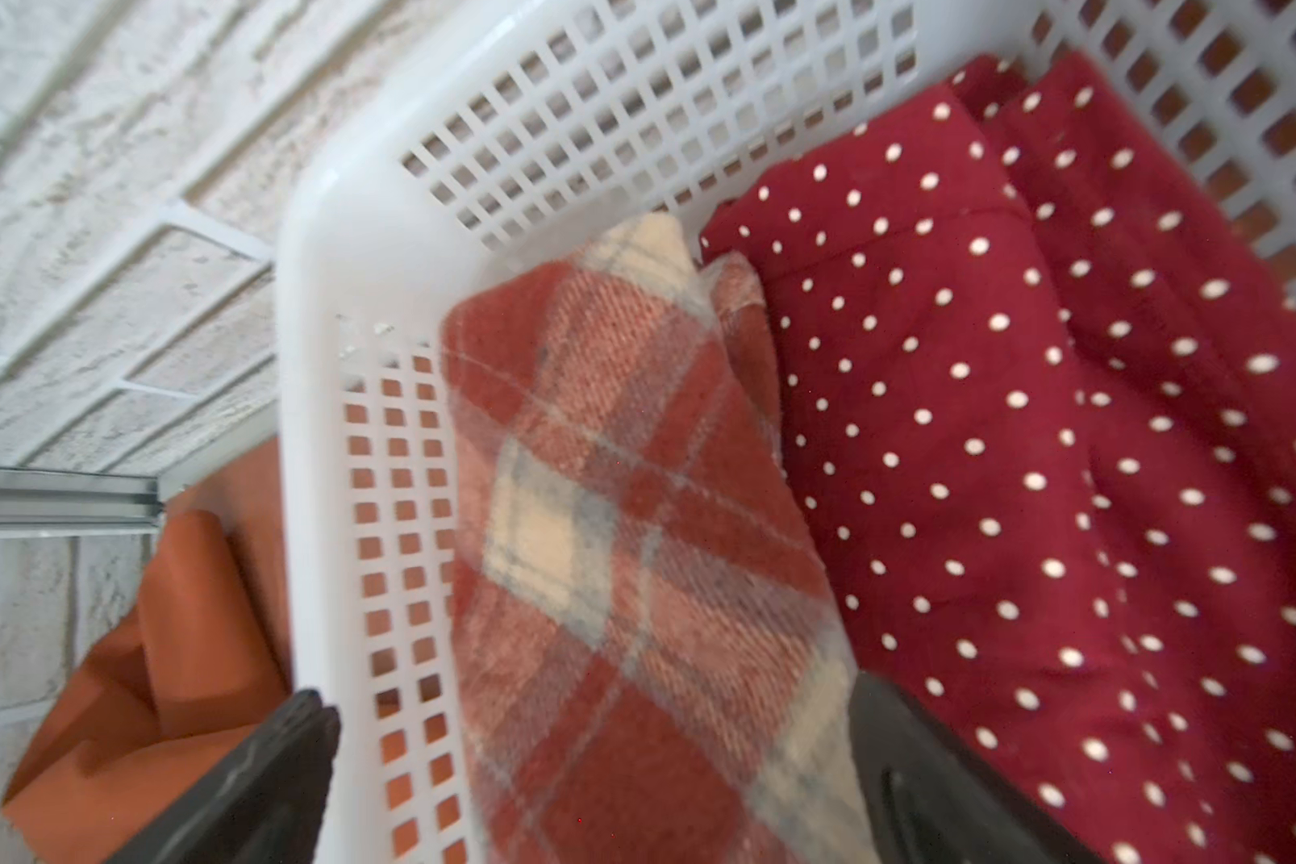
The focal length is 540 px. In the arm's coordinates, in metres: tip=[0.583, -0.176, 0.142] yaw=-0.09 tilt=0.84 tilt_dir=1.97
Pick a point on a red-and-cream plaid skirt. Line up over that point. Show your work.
Red-and-cream plaid skirt: at (615, 549)
Where the gripper would land: (676, 658)
Offset right in the image ≈ -0.017 m
Offset up in the image ≈ 0.024 m
Image right, in the arm's axes = (cos(yaw), sin(yaw)) = (cos(-0.09), sin(-0.09)) = (0.996, -0.090)
Image up, in the arm's axes = (-sin(yaw), cos(yaw)) = (0.090, 0.996)
Move = offset right · image right + offset up · image up = -0.017 · (0.996, -0.090) + 0.024 · (0.090, 0.996) = (-0.015, 0.025) m
New position = tip + move = (0.583, -0.176) + (-0.015, 0.025) = (0.568, -0.151) m
Length of the move = √((-0.015)² + 0.025²) = 0.029 m
Lined up to begin with (within 0.02 m)? 0.029 ≥ 0.02, so no
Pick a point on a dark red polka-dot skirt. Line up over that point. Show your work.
Dark red polka-dot skirt: at (1010, 441)
Where the gripper would land: (676, 658)
Offset right in the image ≈ 0.075 m
Offset up in the image ≈ 0.046 m
Image right, in the arm's axes = (cos(yaw), sin(yaw)) = (cos(-0.09), sin(-0.09)) = (0.996, -0.090)
Image up, in the arm's axes = (-sin(yaw), cos(yaw)) = (0.090, 0.996)
Move = offset right · image right + offset up · image up = 0.075 · (0.996, -0.090) + 0.046 · (0.090, 0.996) = (0.079, 0.039) m
New position = tip + move = (0.583, -0.176) + (0.079, 0.039) = (0.662, -0.137) m
Length of the move = √(0.079² + 0.039²) = 0.088 m
Lined up to begin with (within 0.02 m)? 0.088 ≥ 0.02, so no
